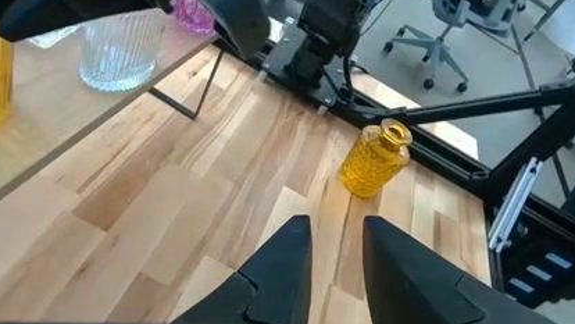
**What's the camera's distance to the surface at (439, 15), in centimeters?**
It's about 300.5 centimeters away.

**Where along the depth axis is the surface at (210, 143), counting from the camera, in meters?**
Roughly 0.558 meters.

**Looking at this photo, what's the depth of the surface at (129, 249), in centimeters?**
Roughly 42.0 centimeters from the viewpoint.

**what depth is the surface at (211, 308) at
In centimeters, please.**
Roughly 6.4 centimeters from the viewpoint.

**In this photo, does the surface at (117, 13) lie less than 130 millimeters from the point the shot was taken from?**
no

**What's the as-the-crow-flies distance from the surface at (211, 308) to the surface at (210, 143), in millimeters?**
That's roughly 503 millimeters.

